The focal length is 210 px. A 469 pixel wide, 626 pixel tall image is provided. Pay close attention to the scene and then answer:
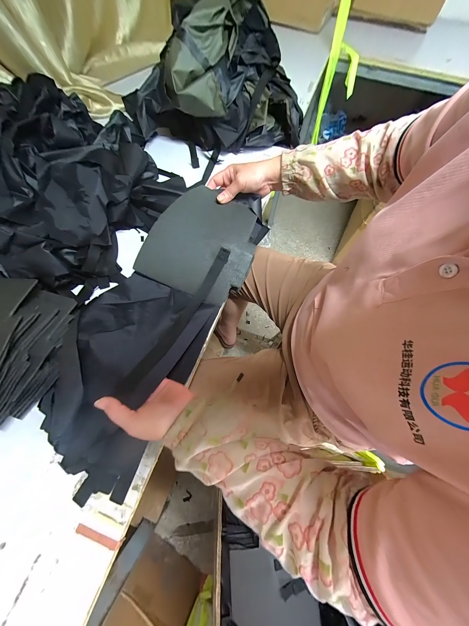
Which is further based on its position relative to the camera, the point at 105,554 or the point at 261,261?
the point at 261,261

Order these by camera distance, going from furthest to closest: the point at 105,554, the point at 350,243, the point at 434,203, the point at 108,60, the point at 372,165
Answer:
the point at 350,243 > the point at 108,60 > the point at 372,165 > the point at 105,554 > the point at 434,203

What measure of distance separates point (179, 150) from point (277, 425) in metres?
0.806

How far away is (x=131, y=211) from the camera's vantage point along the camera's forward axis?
0.488 meters

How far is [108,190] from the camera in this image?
1.530 ft

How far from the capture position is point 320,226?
5.076 feet

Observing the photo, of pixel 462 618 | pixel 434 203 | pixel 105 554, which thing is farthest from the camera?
pixel 105 554

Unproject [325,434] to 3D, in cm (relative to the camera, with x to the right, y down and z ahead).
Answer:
(16.6, 22.3, 38.2)

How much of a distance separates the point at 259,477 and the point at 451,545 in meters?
0.145

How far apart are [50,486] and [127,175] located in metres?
0.607

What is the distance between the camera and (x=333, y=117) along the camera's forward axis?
1.465 m

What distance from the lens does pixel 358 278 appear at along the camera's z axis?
26.1 cm

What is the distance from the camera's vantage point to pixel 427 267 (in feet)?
0.584

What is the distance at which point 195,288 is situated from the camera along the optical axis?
0.406 meters

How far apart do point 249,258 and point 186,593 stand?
3.368 feet

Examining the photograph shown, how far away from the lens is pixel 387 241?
0.758 ft

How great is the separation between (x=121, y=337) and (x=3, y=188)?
1.410ft

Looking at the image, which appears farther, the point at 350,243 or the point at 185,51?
the point at 350,243

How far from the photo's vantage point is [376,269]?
23.6 centimetres

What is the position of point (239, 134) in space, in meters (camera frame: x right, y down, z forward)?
(0.014, -0.510, 0.596)

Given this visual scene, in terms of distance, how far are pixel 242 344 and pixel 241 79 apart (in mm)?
994

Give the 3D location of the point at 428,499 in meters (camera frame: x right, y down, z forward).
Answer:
(0.132, 0.127, 0.142)

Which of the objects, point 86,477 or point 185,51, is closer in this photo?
point 86,477
